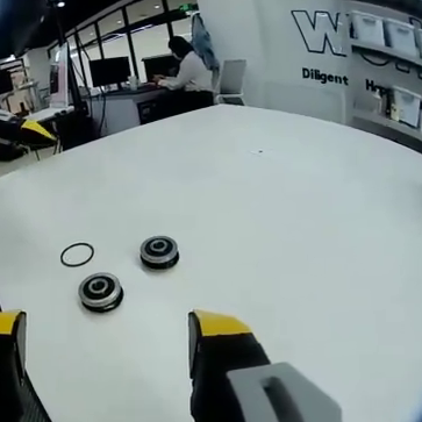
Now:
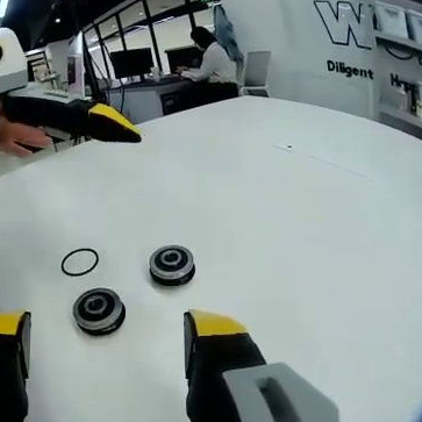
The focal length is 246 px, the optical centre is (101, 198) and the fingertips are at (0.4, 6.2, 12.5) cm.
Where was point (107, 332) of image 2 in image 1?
[108, 310]
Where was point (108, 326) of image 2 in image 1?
[109, 303]
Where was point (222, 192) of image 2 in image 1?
[199, 192]
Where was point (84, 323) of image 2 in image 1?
[88, 302]
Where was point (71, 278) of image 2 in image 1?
[71, 268]
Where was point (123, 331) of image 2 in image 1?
[122, 309]
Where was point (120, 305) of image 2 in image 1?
[118, 286]
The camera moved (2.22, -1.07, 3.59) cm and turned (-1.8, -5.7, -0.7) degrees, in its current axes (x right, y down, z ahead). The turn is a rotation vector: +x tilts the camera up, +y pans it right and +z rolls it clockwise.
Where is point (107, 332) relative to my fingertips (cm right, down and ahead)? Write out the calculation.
Match in image 1: (108, 310)
Lens distortion: too large to triangulate
Estimated depth ~ 17.9 cm
Right of the camera ~ 0.5 cm
Down from the camera ~ 11.0 cm
Offset = (right, down, depth) - fingertips = (0.5, 11.0, 17.9) - (0.4, 6.2, 12.5) = (0.1, 4.8, 5.4) cm
Between the fingers? no
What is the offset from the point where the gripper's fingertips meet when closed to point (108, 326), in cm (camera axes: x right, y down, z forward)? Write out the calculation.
Match in image 1: (109, 303)
Lens distortion: too large to triangulate
Estimated depth ~ 17.5 cm
Right of the camera ~ 0.6 cm
Down from the camera ~ 10.1 cm
Offset = (right, down, depth) - fingertips = (0.6, 10.1, 17.5) - (0.4, 6.2, 12.5) = (0.2, 3.9, 5.0) cm
Between the fingers? no
